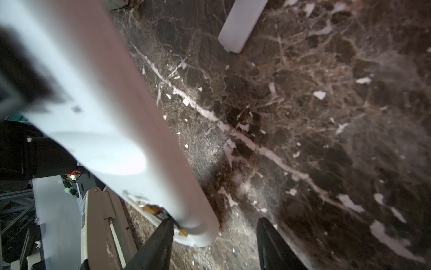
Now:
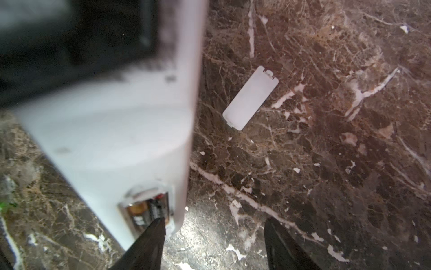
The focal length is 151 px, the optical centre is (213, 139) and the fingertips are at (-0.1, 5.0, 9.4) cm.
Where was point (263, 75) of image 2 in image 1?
out of view
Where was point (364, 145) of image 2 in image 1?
out of view
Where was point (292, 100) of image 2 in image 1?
out of view
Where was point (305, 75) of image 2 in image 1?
out of view
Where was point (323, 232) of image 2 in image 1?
[362, 196]
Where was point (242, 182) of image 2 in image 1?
[238, 117]
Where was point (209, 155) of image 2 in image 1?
[206, 90]
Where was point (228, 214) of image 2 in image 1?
[222, 154]
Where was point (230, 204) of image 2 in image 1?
[224, 143]
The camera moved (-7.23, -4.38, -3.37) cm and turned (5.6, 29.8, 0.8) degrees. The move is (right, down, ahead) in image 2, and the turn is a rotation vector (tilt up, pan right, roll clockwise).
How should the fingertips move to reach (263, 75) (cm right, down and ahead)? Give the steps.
In image 1: out of view, so can't triangulate
Depth ≈ 14.7 cm
Right of the camera ≈ 4.9 cm
Down from the camera ≈ -5.9 cm
From the fingertips = (right, down, depth) - fingertips = (4.9, -5.9, 14.7) - (-0.1, 5.0, 9.4) = (5.0, -10.9, 5.3) cm
Between the fingers? no
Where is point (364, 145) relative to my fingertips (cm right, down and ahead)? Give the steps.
In image 1: out of view, so can't triangulate
Depth ≈ 14.7 cm
Right of the camera = (x - centre x) × depth / focal length = (364 - 213) × 14.7 / 151 = 14.7 cm
Down from the camera = (y - centre y) × depth / focal length = (145 - 139) × 14.7 / 151 = 0.6 cm
From the fingertips = (right, down, depth) - fingertips = (14.7, 0.6, 14.7) - (-0.1, 5.0, 9.4) = (14.8, -4.4, 5.3) cm
Between the fingers? no
